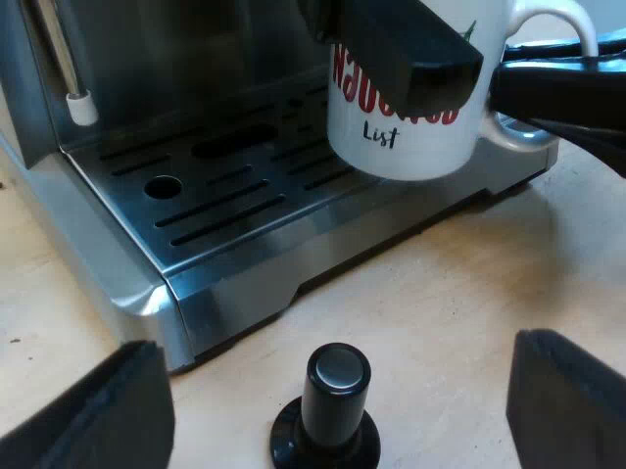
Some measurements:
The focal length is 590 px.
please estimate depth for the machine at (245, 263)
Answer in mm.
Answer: The camera is 278 millimetres from the machine at (245, 263).
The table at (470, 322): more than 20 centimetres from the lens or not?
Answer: yes
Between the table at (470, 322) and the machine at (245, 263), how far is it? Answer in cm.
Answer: Just about 13.5 centimetres.
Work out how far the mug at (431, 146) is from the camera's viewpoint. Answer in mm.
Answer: Close to 277 millimetres.
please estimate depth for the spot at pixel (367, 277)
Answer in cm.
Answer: Looks like 34.9 centimetres.
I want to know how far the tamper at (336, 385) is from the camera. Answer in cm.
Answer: I'd say 21.6 centimetres.
